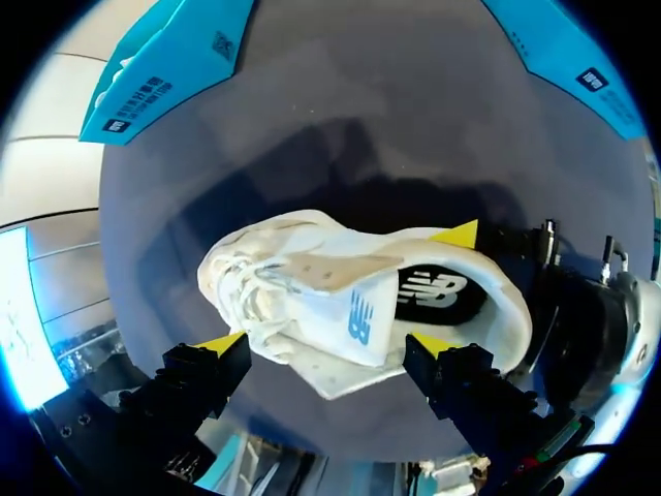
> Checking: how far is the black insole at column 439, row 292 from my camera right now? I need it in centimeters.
15.5 centimeters
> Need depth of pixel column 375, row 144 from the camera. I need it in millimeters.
189 millimeters
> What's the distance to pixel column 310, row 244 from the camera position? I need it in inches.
6.0 inches
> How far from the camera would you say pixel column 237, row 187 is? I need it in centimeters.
23.1 centimeters
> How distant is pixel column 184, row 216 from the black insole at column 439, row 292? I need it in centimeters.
32.2 centimeters
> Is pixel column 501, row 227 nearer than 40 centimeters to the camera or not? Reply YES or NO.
YES
